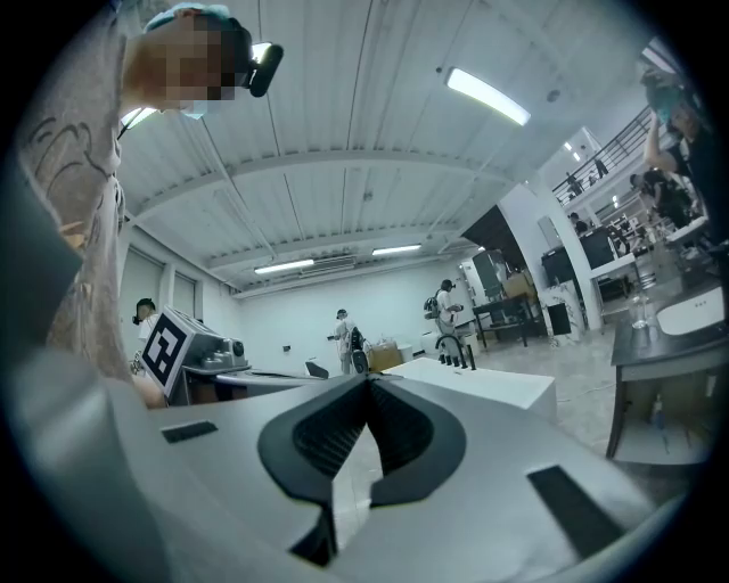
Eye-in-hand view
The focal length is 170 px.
Depth-wise, how much farther is the surface at (245, 280) than the surface at (316, 190)? In metres, please. Number only.
1.9
Depth-wise, how much farther is the surface at (499, 255) than the surface at (281, 211)? In metres, please. Number only.
1.2
If I'm looking through this camera, how far away is the surface at (260, 195)? In metres, please. Number only.
1.9
Work out how far the surface at (461, 164) is from the camera's viewpoint. In metres, please. Number only.
1.9
what depth is the surface at (484, 171) at
In metres, please. Number only.
2.0
Could you work out the distance between the surface at (281, 211) and the surface at (245, 280)? In metres, please. Number only.
2.8
